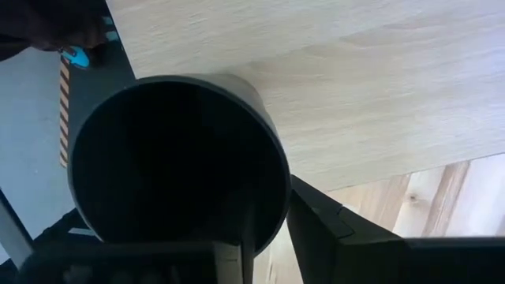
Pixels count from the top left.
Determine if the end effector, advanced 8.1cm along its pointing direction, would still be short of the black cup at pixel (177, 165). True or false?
false
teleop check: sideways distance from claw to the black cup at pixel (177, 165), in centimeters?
left 5.5cm
